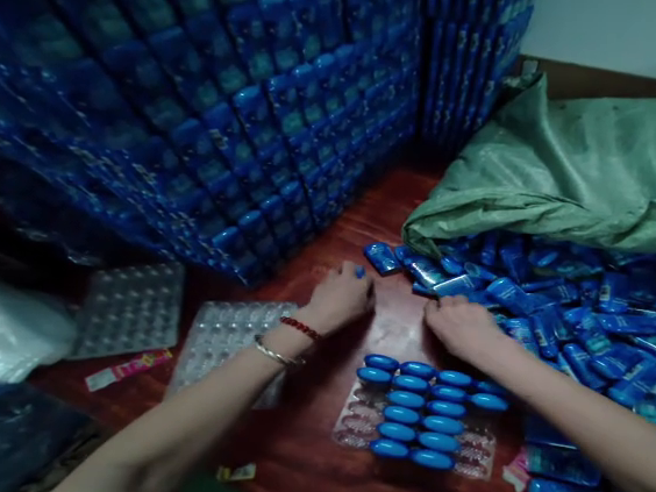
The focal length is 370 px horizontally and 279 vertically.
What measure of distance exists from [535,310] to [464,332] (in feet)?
0.43

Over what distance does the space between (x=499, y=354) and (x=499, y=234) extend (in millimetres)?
250

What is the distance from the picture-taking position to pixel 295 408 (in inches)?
16.19

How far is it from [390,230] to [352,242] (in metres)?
0.07

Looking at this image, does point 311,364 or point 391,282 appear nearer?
point 311,364

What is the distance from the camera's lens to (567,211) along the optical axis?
0.36 metres

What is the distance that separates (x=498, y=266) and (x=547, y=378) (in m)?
0.22

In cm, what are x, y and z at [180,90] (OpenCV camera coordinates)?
(-11.2, -16.1, 34.3)

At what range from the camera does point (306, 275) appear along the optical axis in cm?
55.6

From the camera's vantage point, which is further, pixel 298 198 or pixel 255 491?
pixel 298 198

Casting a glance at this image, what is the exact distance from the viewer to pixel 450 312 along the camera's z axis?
1.281 feet

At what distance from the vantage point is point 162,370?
0.48 metres

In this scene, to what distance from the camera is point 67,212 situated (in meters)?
0.56

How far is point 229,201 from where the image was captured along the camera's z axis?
1.425 ft

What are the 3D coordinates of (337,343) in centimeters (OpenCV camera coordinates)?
(1.2, 16.9, 46.5)

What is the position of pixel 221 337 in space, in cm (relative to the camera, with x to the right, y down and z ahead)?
(-12.8, 15.1, 46.8)

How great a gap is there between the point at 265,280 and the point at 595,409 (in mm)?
440

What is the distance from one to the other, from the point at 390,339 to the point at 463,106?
1.737 feet

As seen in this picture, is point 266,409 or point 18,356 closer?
point 266,409

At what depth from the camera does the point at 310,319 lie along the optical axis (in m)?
0.39

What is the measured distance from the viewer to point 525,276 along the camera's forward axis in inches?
17.58
